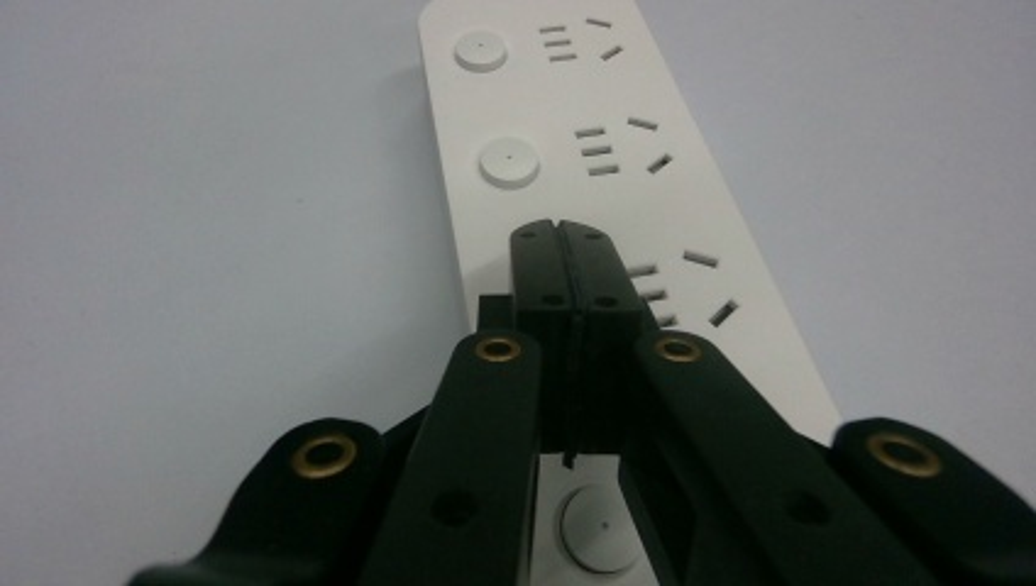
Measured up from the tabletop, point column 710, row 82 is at 0.00 meters.
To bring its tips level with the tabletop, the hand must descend 0.03 meters.
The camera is 0.13 meters above the tabletop.
